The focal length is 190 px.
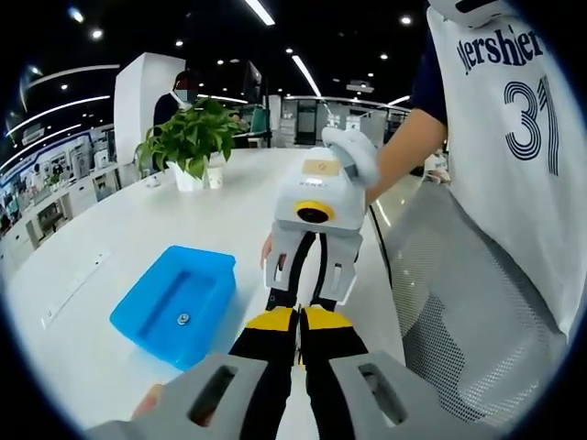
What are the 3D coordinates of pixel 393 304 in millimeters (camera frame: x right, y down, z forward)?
(143, 122, 241)

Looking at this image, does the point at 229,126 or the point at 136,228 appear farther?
the point at 229,126

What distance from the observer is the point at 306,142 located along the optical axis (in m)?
5.620

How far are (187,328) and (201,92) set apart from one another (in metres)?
5.868

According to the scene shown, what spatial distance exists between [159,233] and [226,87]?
5512 millimetres

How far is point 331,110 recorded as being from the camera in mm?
5137

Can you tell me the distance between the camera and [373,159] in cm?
13.8

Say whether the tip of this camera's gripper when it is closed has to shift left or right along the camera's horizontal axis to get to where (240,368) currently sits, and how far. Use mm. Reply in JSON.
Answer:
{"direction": "left", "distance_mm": 22}

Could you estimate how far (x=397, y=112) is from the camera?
4779 millimetres

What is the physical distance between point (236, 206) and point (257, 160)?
0.718 metres

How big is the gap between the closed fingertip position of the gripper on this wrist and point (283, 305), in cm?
5.6

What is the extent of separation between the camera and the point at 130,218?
448 millimetres

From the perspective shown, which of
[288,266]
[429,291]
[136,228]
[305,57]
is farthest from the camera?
[305,57]

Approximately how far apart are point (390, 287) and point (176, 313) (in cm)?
32.5

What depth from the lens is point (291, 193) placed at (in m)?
0.138

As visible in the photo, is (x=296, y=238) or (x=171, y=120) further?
(x=171, y=120)

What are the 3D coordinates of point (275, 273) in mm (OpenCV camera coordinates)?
(-20, 48, 175)

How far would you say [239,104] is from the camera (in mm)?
4676

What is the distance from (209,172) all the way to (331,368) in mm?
713

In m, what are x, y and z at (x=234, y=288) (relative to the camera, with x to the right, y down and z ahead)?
(-0.092, 0.098, 0.264)

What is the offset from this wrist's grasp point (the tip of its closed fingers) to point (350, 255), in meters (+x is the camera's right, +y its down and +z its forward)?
(0.047, -0.027, 0.057)

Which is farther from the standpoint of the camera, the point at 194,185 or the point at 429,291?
the point at 194,185

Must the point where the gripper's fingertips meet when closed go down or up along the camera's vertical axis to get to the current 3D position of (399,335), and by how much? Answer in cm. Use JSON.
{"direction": "down", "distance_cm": 8.9}

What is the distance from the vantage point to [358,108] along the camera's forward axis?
502.0 centimetres

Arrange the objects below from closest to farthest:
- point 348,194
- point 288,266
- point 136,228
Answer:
point 348,194 → point 288,266 → point 136,228

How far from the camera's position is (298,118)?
17.481ft

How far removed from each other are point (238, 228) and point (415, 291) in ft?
1.242
